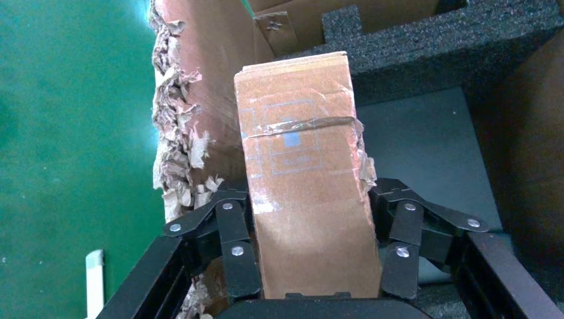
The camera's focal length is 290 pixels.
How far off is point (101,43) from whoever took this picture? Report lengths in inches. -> 17.4in or so.
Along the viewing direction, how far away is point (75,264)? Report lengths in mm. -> It's 414mm away.
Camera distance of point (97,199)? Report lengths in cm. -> Roughly 41.4cm from the viewpoint.
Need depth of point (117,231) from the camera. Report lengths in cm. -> Around 40.1cm.
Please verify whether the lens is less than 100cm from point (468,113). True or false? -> True
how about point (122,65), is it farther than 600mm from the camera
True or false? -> False
